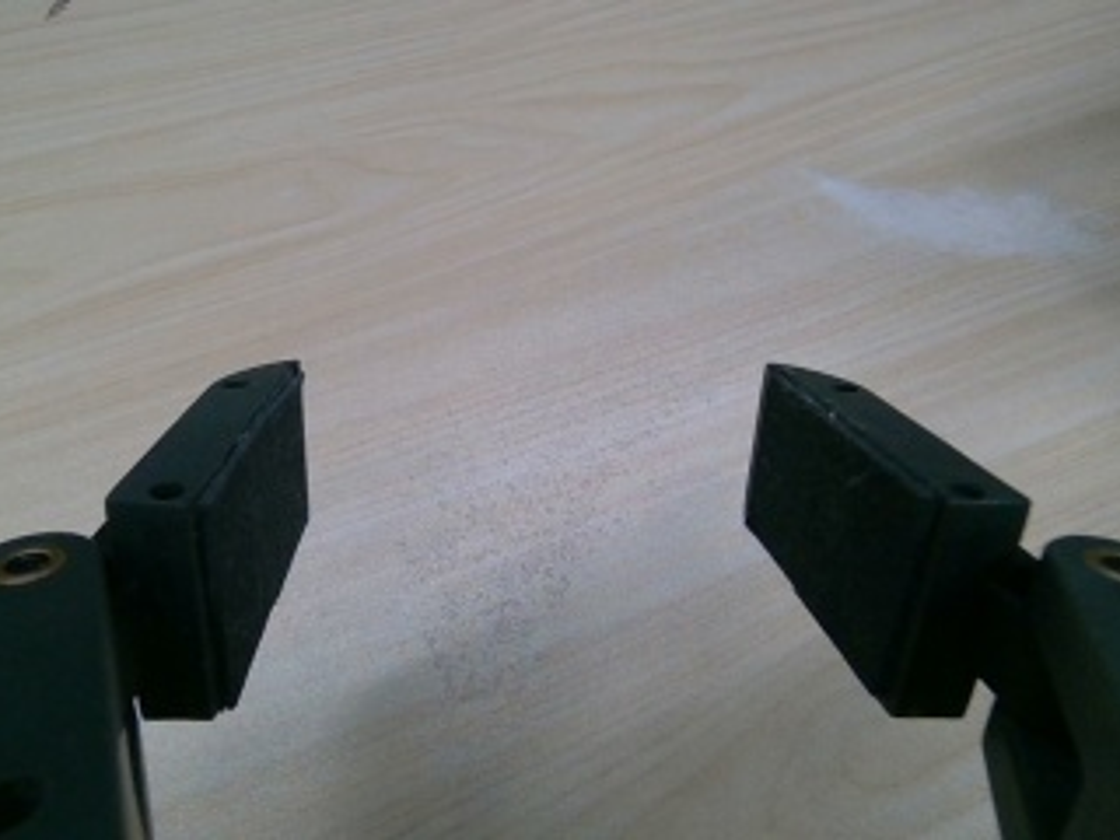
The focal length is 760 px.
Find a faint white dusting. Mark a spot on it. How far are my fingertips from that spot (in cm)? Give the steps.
Where the fingertips would meet: pixel (550, 434), depth: about 11.2 cm
Faint white dusting: pixel (971, 222), depth: about 19.0 cm
Ahead = object depth - fingertip depth = 19.0 - 11.2 = 7.8 cm
Right of the fingertips: about 11.3 cm
Down from the fingertips: about -5.2 cm
Straight-line distance = sqrt(ahead^2 + right^2 + down^2) = sqrt(7.8^2 + 11.3^2 + (-5.2)^2) = 14.7 cm
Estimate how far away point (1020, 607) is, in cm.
7.0
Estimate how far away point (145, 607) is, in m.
0.07
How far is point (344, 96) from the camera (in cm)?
23.0
